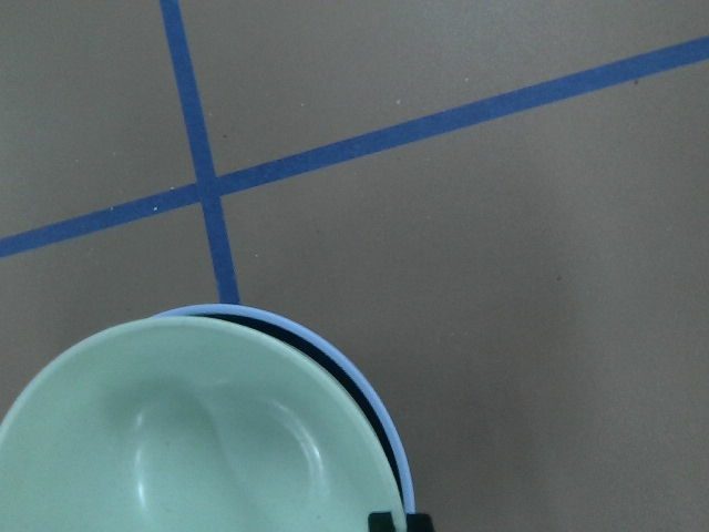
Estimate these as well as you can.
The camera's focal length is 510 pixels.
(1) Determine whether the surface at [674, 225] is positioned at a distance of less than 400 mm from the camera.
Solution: yes
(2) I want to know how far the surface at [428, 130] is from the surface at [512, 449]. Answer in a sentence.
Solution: I get 144 mm.
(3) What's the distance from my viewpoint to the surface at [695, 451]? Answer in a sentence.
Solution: That's 205 mm.
